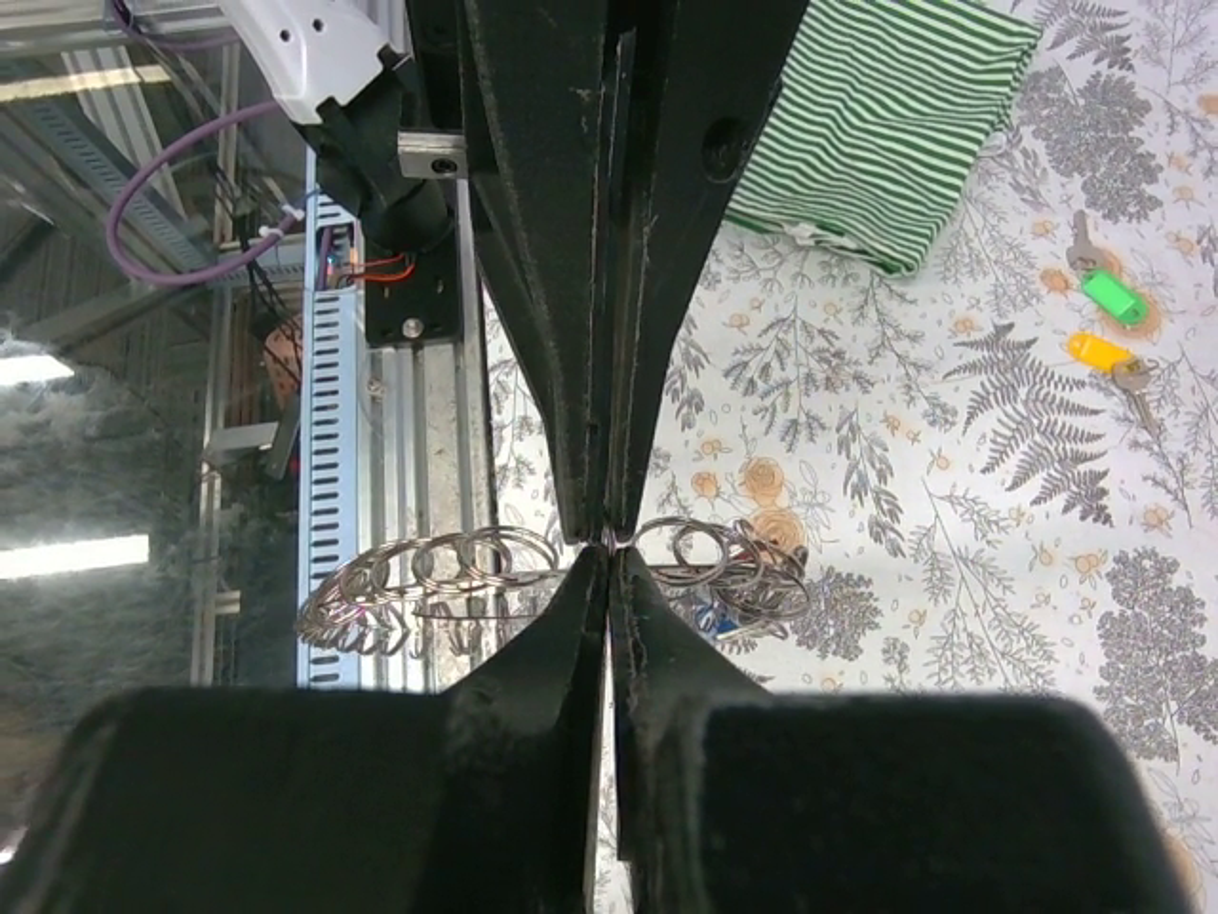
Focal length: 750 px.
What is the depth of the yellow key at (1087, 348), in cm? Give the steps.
Real size ≈ 3.6 cm
Edge pixels: (1069, 339), (1117, 363)
Size in the image = √((1117 − 1069)² + (363 − 339)²) = 54 px
Depth = focal length × real size / size in the image = 750 × 3.6 / 54 = 50.0 cm
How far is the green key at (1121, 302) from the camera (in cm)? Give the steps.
Real size ≈ 4.8 cm
Edge pixels: (1089, 275), (1141, 319)
Size in the image = √((1141 − 1089)² + (319 − 275)²) = 68 px
Depth = focal length × real size / size in the image = 750 × 4.8 / 68 = 52.9 cm
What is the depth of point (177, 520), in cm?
50.3
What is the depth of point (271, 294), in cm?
55.7
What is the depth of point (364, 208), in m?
0.479
